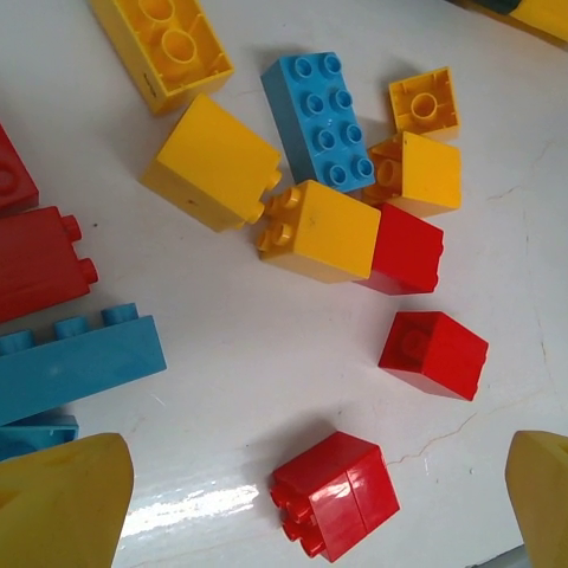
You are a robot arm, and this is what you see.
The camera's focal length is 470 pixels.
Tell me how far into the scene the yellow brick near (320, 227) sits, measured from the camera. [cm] Roughly 18.9cm from the viewpoint.
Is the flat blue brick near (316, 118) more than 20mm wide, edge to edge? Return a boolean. True
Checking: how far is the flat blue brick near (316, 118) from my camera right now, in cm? It's 20.6cm away.
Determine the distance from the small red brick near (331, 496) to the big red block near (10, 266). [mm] Somewhere around 142mm.
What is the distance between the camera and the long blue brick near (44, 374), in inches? Around 5.4in.
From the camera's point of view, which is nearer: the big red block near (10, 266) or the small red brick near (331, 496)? The big red block is closest.
